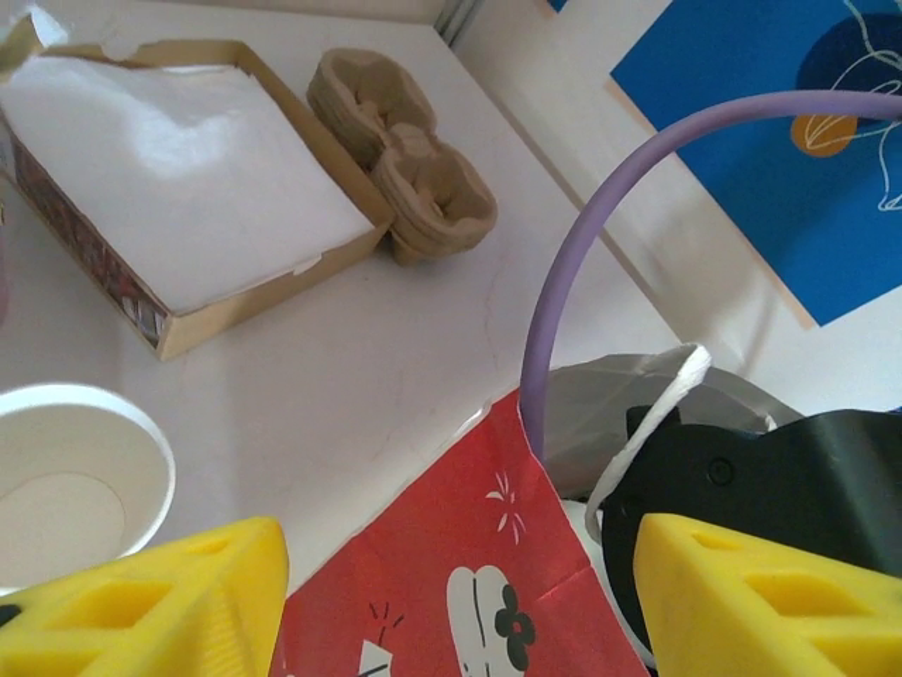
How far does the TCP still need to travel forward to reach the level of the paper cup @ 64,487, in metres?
0.163 m.
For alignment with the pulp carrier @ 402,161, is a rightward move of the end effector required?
no
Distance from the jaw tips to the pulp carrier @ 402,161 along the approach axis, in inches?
The pulp carrier @ 402,161 is 17.4 in ahead.
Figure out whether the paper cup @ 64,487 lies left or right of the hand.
That's left.
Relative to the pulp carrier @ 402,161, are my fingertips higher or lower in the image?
The fingertips are lower in the image.
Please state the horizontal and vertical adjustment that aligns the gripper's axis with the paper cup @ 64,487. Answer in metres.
Move 0.214 m to the left and 0.130 m down.
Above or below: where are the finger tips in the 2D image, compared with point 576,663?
In the 2D image, the finger tips are above point 576,663.
